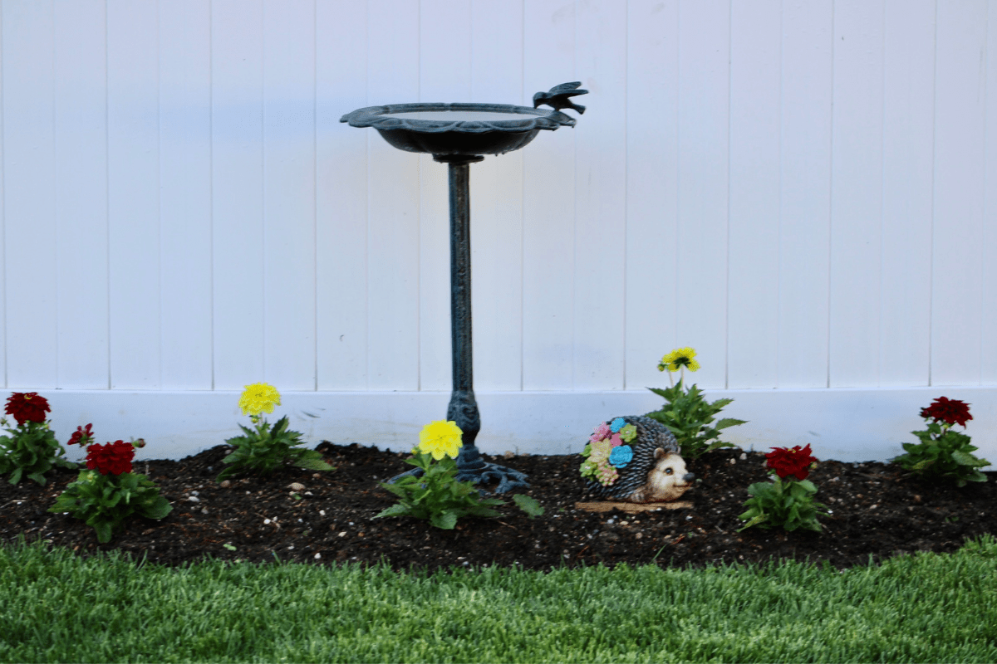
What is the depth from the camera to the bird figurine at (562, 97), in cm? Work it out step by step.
Edge pixels: (532, 100), (585, 106)
Actual size across the line of sight ≈ 21.3 cm
Size in pixels = √((585 - 532)² + (106 - 100)²) = 53 px
Focal length ≈ 870 px
Distance = focal length × actual size / size in pixels = 870 × 21.3 / 53 = 349.6 cm
